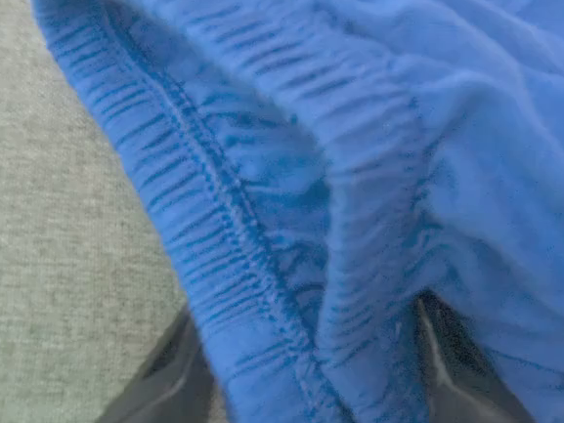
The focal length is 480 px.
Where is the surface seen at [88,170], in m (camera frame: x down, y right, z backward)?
(-0.008, -0.039, -0.102)

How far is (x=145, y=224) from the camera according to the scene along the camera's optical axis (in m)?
0.097

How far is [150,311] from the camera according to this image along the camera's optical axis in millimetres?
89

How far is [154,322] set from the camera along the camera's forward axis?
88mm

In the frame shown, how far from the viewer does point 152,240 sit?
0.095 m

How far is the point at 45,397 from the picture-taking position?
80 mm

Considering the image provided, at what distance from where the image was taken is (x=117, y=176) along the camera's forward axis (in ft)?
0.333

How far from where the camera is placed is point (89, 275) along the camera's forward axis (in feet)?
0.298

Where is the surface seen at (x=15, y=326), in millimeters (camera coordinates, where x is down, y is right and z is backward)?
(20, -45, -85)

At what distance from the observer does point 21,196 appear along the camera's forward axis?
97 mm

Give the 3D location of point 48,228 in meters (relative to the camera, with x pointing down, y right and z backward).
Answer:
(0.003, -0.044, -0.094)

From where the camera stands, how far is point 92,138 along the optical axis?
0.105 metres
